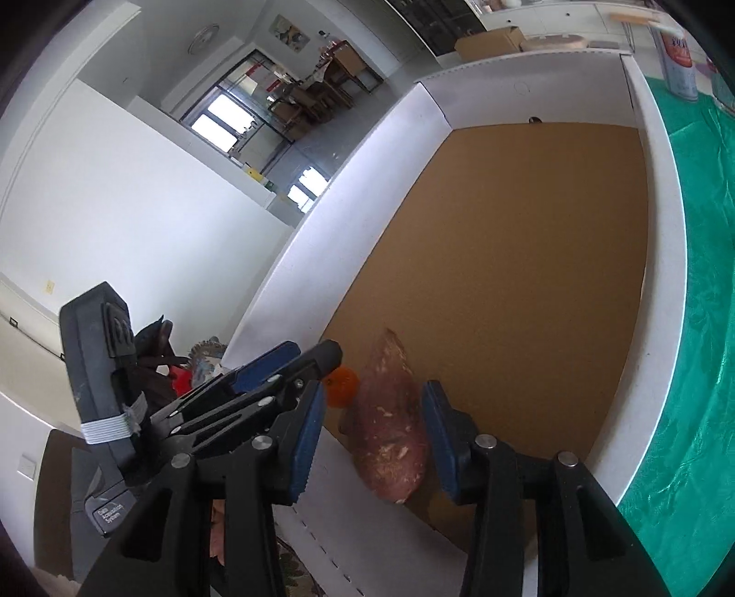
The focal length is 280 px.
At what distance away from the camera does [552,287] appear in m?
0.17

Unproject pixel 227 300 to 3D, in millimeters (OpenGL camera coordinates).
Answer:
(-1107, 118, -1973)

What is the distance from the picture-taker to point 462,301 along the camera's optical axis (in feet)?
0.69

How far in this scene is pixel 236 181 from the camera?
2492mm

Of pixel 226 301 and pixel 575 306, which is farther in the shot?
pixel 226 301

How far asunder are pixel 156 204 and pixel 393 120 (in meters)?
1.91

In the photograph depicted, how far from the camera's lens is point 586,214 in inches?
6.40

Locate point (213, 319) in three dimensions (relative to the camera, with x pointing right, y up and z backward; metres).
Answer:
(-1.231, -0.030, -1.964)

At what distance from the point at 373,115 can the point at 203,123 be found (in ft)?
10.71

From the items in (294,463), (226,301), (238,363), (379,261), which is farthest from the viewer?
(226,301)

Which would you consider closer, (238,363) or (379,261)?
(238,363)

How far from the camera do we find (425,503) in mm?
155

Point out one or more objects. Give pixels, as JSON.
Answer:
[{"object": "large reddish sweet potato", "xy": [391, 422]}, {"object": "persimmon", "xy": [342, 385]}]

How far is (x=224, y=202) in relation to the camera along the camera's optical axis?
1669 millimetres

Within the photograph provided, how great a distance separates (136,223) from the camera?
133.5 cm

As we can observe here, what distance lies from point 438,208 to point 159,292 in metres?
2.09

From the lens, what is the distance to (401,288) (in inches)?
10.12

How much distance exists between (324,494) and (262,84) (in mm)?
5457
